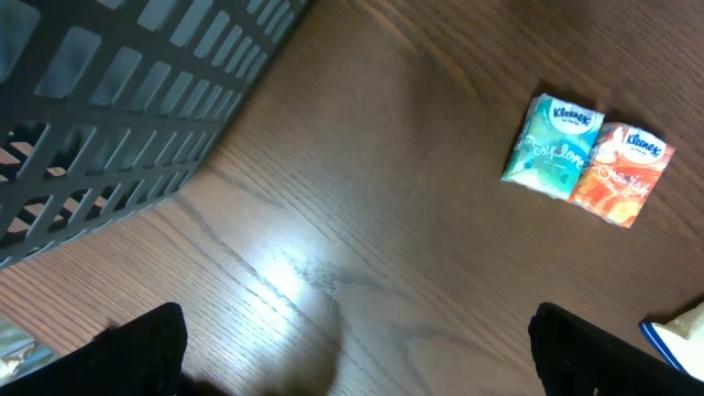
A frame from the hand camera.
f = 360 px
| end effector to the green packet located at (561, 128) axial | 21 cm |
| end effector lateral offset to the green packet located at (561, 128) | Right by 16 cm |
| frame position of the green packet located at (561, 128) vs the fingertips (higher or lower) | Higher |
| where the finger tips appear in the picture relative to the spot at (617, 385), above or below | Above |
